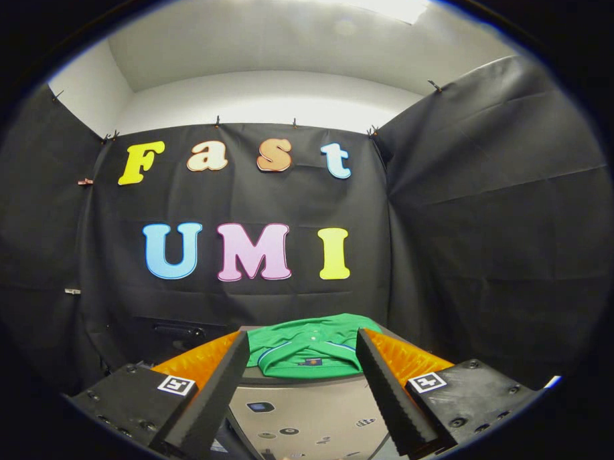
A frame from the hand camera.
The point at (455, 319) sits 618 mm from the camera.
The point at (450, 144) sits 669 mm from the camera.
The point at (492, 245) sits 504 mm from the camera.
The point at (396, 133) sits 1049 mm from the camera.
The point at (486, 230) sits 536 mm from the camera.
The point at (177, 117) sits 1140 mm from the camera.
